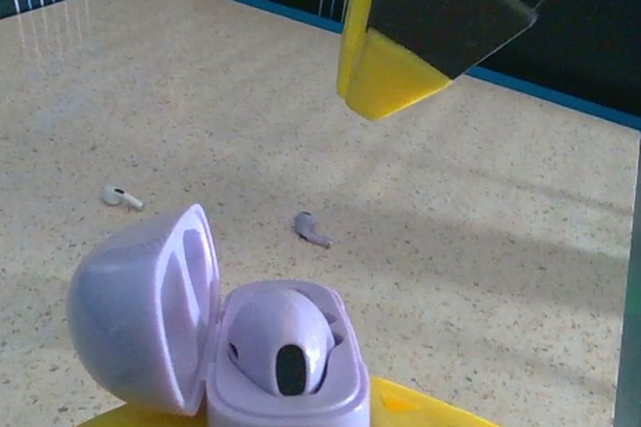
Input: Moving straight at a fixed speed, which of the lid or the lavender earbud at column 309, row 231 would take the camera fewer seconds to touch?
Output: the lid
Input: Sliding the lid straight sideways out of the frame, which way is the shorter trip, left or right?
Output: left
Input: Compared with the seated earbud at column 282, row 353, does the white earbud at column 123, row 196 need the focus ring turned more toward infinity?
Output: yes
Input: If the lavender earbud at column 309, row 231 were perfectly sharp in this shot, would any blur on the lid come from it being behind the focus or in front of the focus?
Output: in front of the focus
Input: Using a depth slice that isolates whichever of the white earbud at column 123, row 196 and the seated earbud at column 282, row 353 is nearer, would the slice exclude the seated earbud at column 282, row 353?
Output: no
Input: If the arm was aimed at the lid but stopped at the lavender earbud at column 309, row 231, on which side of its target did it miss, left or right?
Output: right
